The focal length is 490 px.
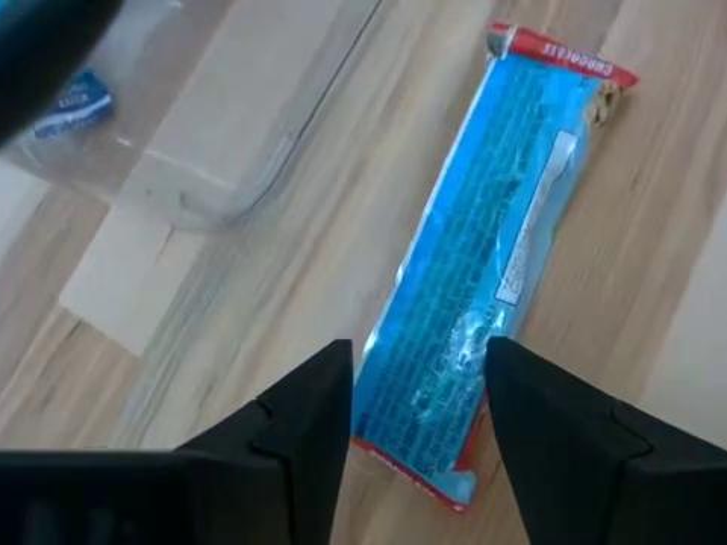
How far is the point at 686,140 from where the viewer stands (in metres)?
0.126

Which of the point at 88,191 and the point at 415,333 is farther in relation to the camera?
the point at 88,191

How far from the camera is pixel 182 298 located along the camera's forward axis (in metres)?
0.158

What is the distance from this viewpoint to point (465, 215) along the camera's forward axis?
0.118 m

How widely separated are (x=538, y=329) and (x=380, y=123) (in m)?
0.078

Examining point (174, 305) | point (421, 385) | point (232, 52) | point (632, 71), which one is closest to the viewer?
point (421, 385)

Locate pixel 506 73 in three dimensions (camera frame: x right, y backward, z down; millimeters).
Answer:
(37, -126, -52)

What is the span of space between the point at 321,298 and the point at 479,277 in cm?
5.0

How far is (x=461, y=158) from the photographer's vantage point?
0.122m

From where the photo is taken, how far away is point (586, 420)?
66 millimetres

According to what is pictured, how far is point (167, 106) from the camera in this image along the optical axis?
18.1 cm

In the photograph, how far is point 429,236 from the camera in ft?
0.393

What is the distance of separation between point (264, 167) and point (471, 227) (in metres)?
0.077

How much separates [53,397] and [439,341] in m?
0.132

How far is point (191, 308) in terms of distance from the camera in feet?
0.512

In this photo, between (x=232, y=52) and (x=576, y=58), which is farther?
(x=232, y=52)

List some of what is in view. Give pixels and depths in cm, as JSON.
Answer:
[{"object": "blue bar", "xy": [488, 273], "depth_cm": 11.4}]

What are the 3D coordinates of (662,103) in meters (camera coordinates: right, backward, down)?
(0.081, -0.130, -0.046)
